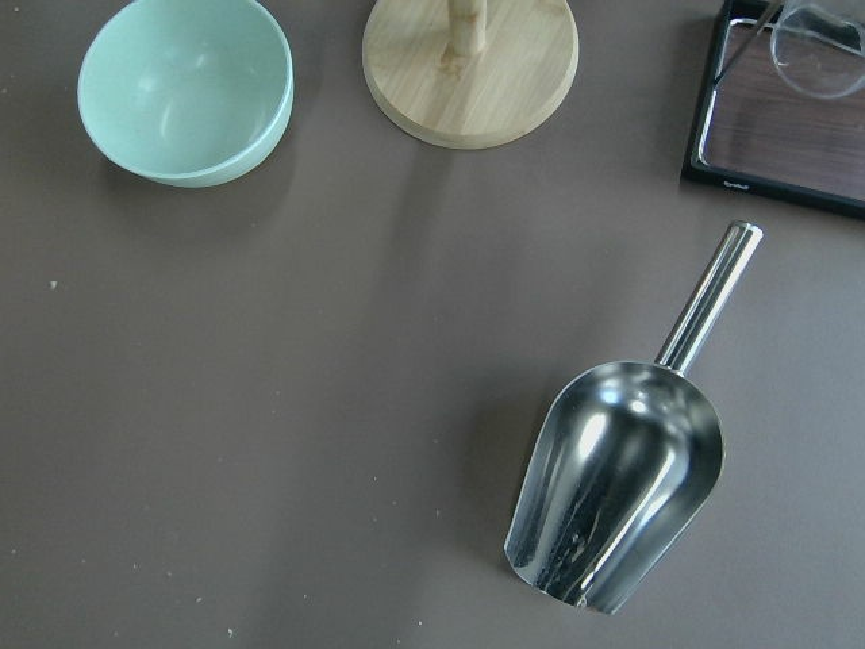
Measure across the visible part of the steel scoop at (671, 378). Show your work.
Real size: about 23.5 cm
Edges: (546, 593), (759, 229)
Size in the image = sqrt((759 - 546)^2 + (593 - 229)^2) = 422 px
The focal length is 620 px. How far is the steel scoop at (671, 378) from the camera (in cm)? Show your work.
Depth = focal length * real size / size in the image = 620 * 23.5 / 422 = 34.5 cm
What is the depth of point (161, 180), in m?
0.38
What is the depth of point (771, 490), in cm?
36.9
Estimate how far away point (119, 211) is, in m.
0.43
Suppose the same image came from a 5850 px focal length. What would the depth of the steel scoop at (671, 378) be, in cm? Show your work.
Depth = focal length * real size / size in the image = 5850 * 23.5 / 422 = 325.8 cm
